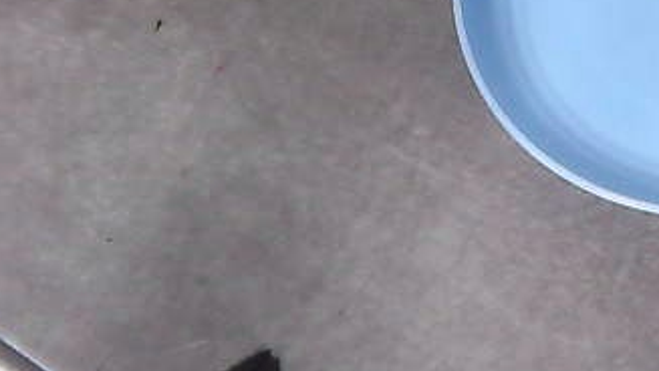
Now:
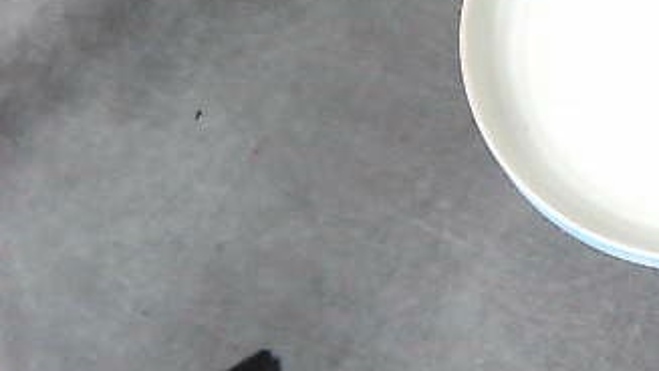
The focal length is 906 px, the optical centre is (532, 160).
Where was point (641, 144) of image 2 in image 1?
[636, 69]
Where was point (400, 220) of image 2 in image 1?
[374, 147]
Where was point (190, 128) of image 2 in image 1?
[150, 39]
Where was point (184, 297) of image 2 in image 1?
[149, 224]
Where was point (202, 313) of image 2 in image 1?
[168, 241]
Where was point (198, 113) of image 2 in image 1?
[158, 23]
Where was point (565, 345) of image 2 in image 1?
[548, 288]
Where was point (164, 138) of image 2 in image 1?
[123, 50]
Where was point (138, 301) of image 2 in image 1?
[101, 226]
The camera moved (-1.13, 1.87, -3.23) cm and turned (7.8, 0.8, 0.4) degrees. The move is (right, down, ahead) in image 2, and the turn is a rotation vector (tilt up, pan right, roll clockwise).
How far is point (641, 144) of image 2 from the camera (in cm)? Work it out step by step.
Same point in image 1: (636, 69)
Lens distortion: small
With the camera's turn undone = (636, 69) rotated by (-7.8, -0.8, -0.4) degrees = (623, 192)
Shift in y = 192 - 144 = 48 px
Pixels from centre = 192 - 160 = 32 px
Depth = (focal length · move down - pixels from centre · move ahead) / shift = (906 · 1.87 - 32 · (-3.23)) / 48 = (1694.22 - (-103.36)) / 48 = 1797.58 / 48 = 37.4 cm
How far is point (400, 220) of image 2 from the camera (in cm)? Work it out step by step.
Same point in image 1: (374, 147)
Lens distortion: small
With the camera's turn undone = (374, 147) rotated by (-7.8, -0.8, -0.4) degrees = (360, 272)
Shift in y = 272 - 220 = 52 px
Pixels from centre = 272 - 160 = 112 px
Depth = (focal length · move down - pixels from centre · move ahead) / shift = (906 · 1.87 - 112 · (-3.23)) / 52 = (1694.22 - (-361.76)) / 52 = 2055.98 / 52 = 39.5 cm
